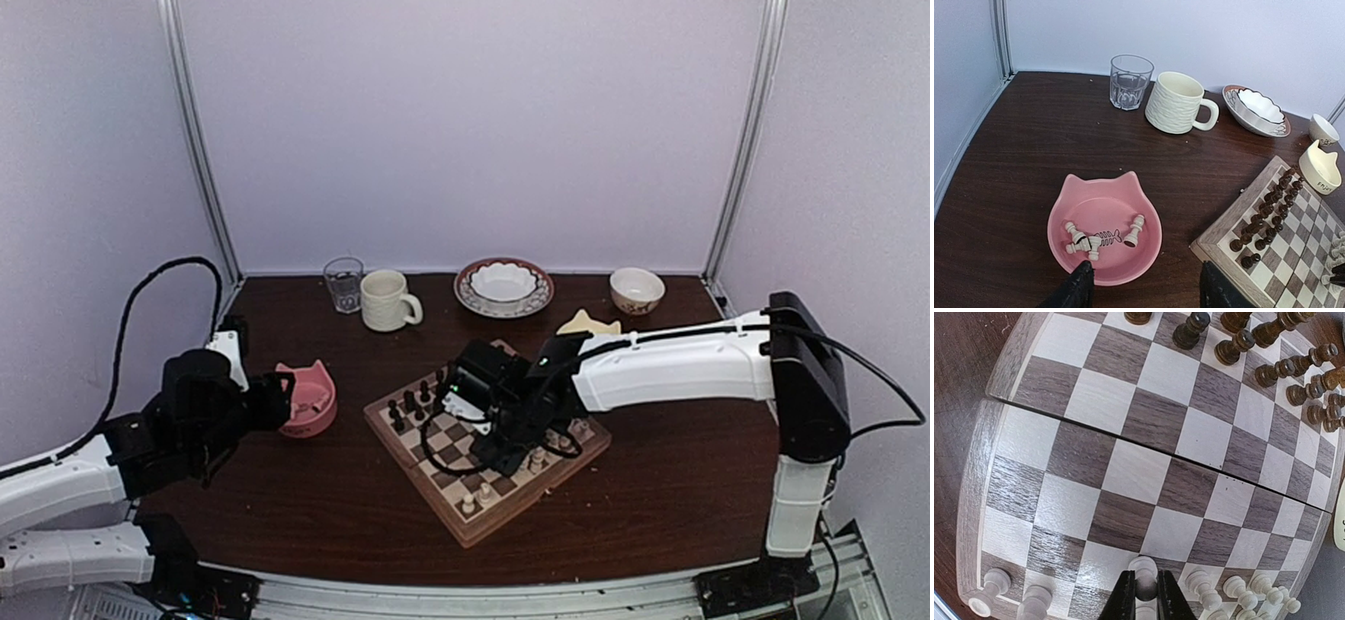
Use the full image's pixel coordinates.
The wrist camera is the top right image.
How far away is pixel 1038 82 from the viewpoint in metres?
0.445

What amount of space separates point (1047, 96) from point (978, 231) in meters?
0.305

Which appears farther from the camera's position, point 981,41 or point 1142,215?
point 981,41

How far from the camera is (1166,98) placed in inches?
14.10

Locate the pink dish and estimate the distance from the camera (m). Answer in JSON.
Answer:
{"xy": [1059, 215], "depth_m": 0.234}

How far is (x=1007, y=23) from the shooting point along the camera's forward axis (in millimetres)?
386

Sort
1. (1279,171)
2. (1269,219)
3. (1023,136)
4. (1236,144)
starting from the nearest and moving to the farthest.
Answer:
1. (1269,219)
2. (1023,136)
3. (1279,171)
4. (1236,144)

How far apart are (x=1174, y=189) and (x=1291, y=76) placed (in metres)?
0.574

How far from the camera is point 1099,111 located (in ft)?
1.350

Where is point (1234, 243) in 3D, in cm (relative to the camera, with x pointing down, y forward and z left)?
(10.6, 24.6, -11.4)

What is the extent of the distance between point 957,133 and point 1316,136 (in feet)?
2.984

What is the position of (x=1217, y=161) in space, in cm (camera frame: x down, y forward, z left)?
(0.3, 38.4, -13.3)

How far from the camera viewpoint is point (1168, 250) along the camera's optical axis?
26.1 cm

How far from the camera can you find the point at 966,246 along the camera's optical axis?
196mm

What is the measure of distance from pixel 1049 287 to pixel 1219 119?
1.518 ft

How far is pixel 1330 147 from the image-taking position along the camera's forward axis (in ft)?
1.843

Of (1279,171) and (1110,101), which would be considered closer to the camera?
(1279,171)

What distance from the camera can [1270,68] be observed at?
533 mm
